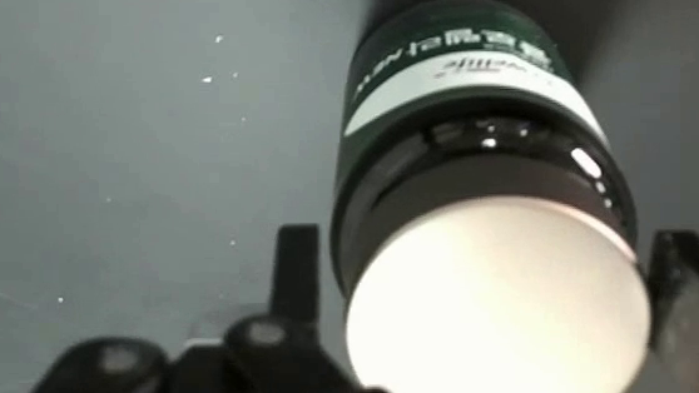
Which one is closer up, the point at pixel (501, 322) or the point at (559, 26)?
point at pixel (501, 322)

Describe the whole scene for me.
A dark bottle with a green and white label and a pale, brightly lit cap lies on a grey surface, with the cap end towards the camera. Black gripper parts show at the lower left and at the right edge. A few small white specks are scattered on the surface.

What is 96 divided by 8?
96 divided by 8 is 12.

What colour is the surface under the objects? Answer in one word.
Grey

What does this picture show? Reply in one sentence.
It shows a close view of a dark bottle with a pale cap between the black parts of a gripper, over a plain grey surface.

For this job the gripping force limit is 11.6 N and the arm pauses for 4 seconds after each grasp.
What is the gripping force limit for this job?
The gripping force limit is 11.6 N.

